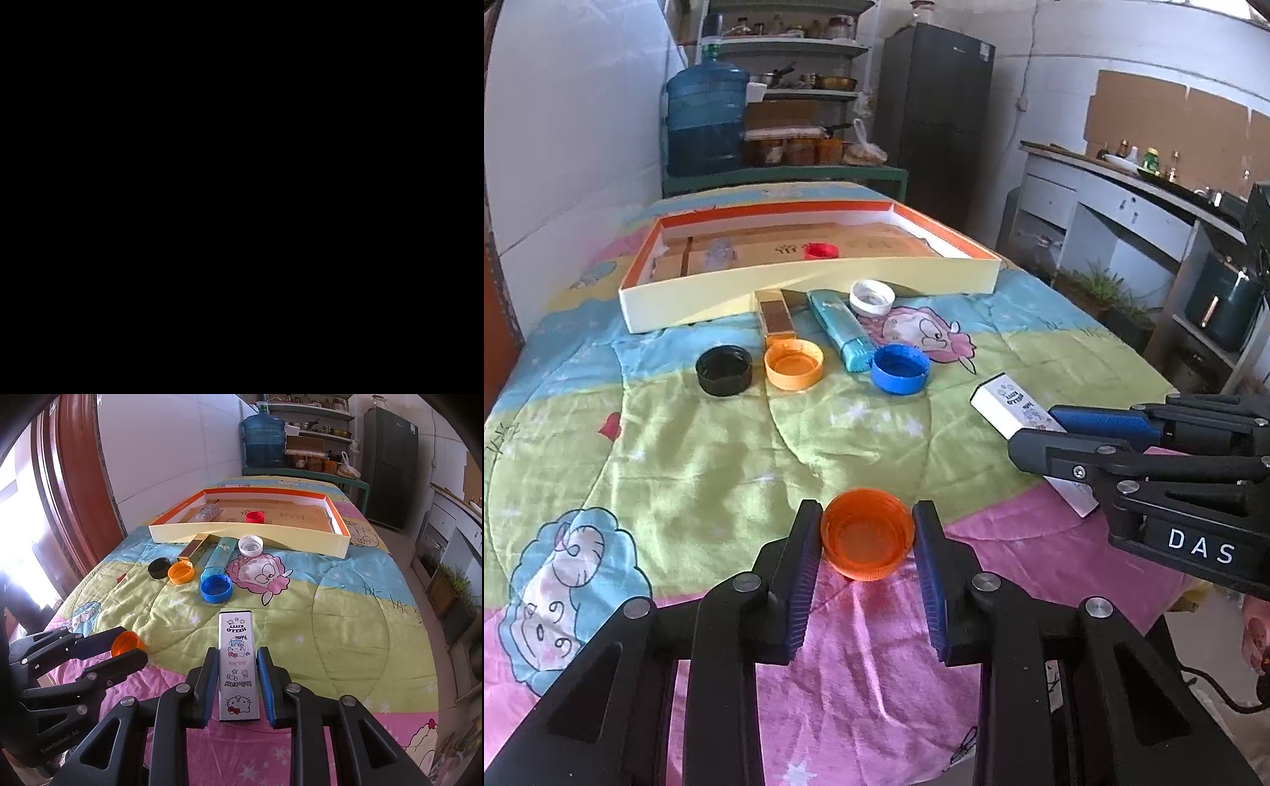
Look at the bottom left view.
Operator: In this picture, how far from the camera is the white Hello Kitty box seen at [238, 665], in meters?
Robot: 0.115
Operator: In this picture, how far from the camera is the point at [201, 698], in meters?
Robot: 0.075
Operator: In this picture, how far from the camera is the point at [247, 652], in meters?
Robot: 0.120
Operator: In this picture, how far from the camera is the point at [382, 574], in meters?
Robot: 0.192
